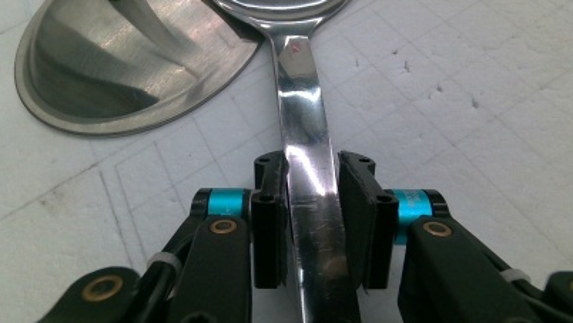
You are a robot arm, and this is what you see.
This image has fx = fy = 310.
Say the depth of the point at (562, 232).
10 centimeters
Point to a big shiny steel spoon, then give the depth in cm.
(304, 135), 10 centimeters
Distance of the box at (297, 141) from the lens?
No box in view, so I can't say.
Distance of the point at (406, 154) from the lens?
12 centimeters
